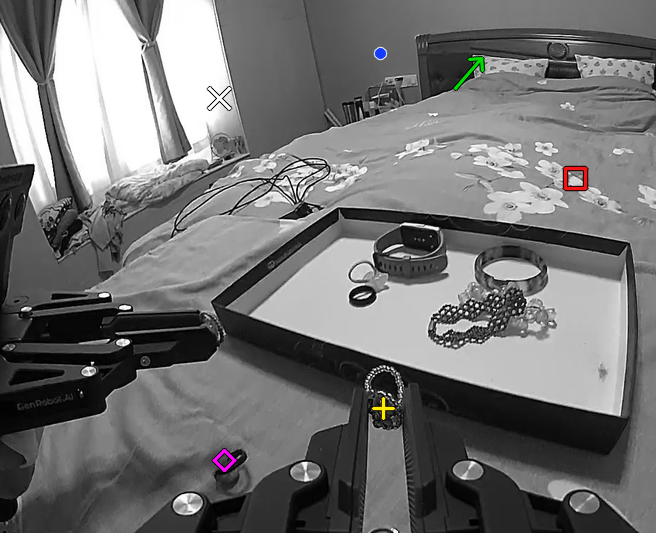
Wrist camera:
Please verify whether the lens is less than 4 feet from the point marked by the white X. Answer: No
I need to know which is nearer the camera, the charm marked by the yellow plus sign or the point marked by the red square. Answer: The charm marked by the yellow plus sign
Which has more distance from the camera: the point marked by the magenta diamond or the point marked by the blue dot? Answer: The point marked by the blue dot
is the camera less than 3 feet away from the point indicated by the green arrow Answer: No
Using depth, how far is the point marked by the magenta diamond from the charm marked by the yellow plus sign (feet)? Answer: 0.4 feet
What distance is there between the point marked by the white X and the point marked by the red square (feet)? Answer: 8.0 feet
